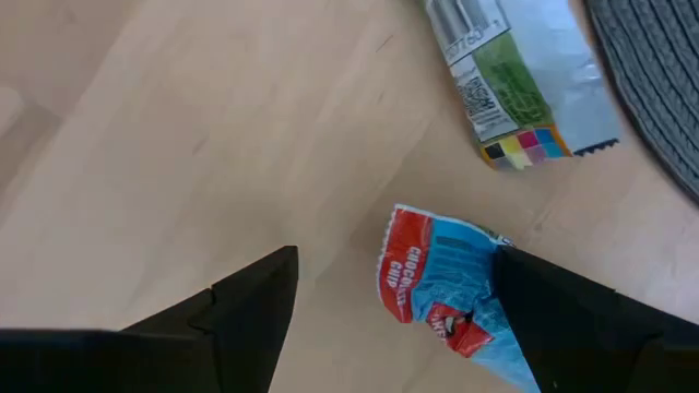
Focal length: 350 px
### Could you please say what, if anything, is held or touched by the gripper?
It doesn't appear to be gripping anything, though its right finger overlaps a blue-and-red packet and may be touching it.

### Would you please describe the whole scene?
Two black gripper fingers reach in over a light wooden surface. A blue-and-red packet lies near the right finger, and a silvery packet with a green panel and colored squares is at the top. Part of a dark grey, ribbed or woven item shows at the upper right edge.

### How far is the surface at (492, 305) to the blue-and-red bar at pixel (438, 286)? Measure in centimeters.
Roughly 1.6 cm

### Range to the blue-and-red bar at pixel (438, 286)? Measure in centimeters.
Roughly 10.1 cm

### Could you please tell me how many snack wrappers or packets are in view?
Two packets.

